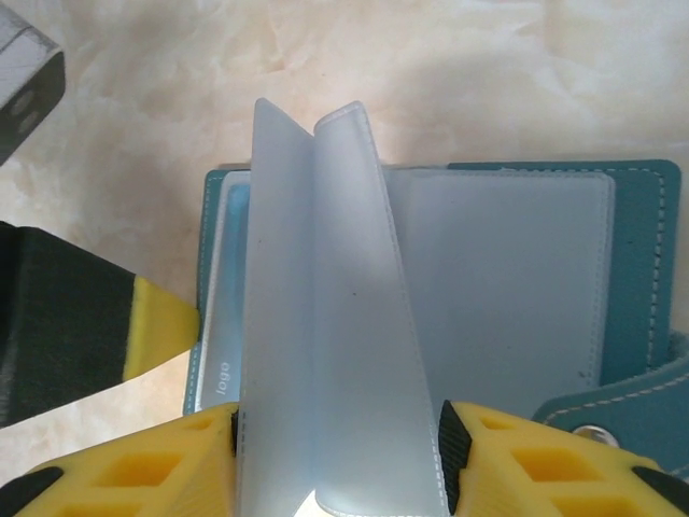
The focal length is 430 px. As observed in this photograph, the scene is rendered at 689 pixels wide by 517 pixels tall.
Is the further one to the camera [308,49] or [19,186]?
[19,186]

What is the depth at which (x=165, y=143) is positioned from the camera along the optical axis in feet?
0.647

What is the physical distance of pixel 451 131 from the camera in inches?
5.34

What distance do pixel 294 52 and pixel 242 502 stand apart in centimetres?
15.6

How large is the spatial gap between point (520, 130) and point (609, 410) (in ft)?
0.263

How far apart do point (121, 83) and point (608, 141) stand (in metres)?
0.221

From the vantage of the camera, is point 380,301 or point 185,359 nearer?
point 380,301

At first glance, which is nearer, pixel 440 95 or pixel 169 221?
pixel 440 95

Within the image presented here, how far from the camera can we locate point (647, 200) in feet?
0.347

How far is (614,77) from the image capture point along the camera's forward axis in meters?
0.116

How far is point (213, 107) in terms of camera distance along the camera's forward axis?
0.606 feet

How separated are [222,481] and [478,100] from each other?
0.124 m

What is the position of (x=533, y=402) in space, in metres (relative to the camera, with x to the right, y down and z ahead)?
(0.049, 0.036, 0.110)

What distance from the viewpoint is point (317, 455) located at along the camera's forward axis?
4.46 inches

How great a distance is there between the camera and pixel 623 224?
4.24 inches

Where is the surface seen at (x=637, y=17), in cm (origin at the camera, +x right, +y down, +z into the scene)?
(8.0, -6.7, 11.5)

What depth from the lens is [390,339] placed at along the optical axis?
0.369 ft
